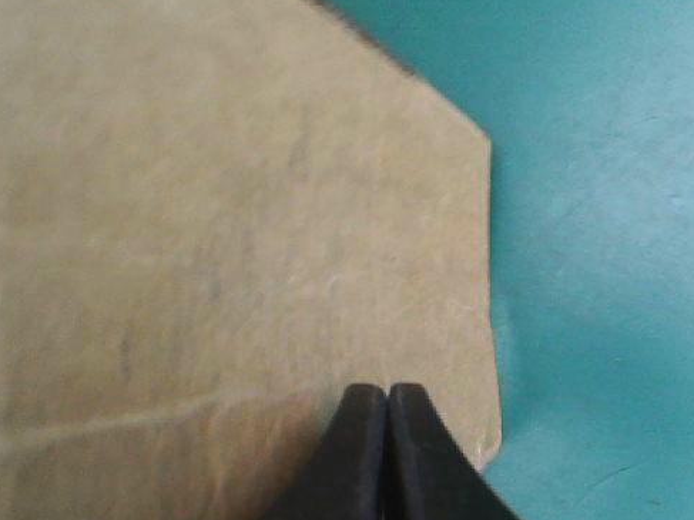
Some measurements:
Determine whether point <616, 265> is positioned at a distance of less than 50 centimetres from the camera. Answer yes or no.

yes

Pick the farther one: point <445, 50> or point <339, 482>. Use a full sentence.

Looking at point <445, 50> and point <339, 482>, the one further back is point <445, 50>.

How far would I have to move to get from point <413, 40> to point <669, 195> in a straight line? Round it. Use a full sentence.

Measured point to point, point <413, 40> and point <669, 195> are 11 centimetres apart.

Tell me the distance from the viewpoint to point <349, 411>. Round it. Use a full sentence.

The camera depth at point <349, 411> is 11 centimetres.

